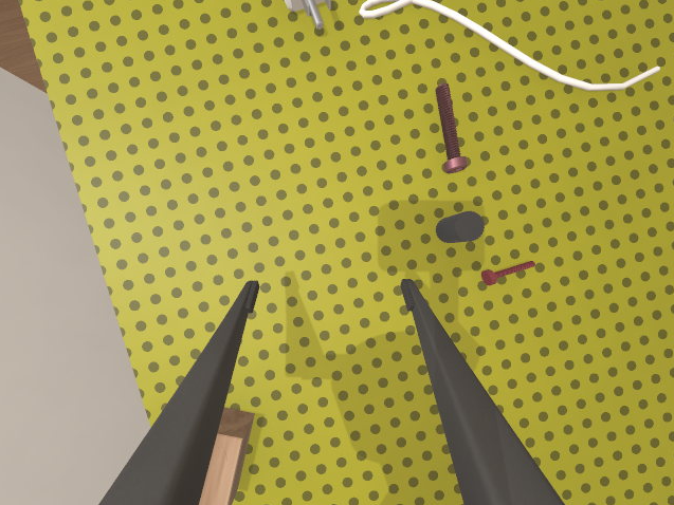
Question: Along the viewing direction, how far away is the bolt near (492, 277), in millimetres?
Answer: 146 mm

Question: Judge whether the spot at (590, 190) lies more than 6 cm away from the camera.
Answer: yes

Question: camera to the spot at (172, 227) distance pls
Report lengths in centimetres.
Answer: 15 cm

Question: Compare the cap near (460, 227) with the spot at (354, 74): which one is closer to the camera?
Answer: the cap near (460, 227)

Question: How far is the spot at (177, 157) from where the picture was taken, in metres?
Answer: 0.15 m

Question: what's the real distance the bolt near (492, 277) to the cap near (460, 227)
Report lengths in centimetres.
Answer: 4 cm

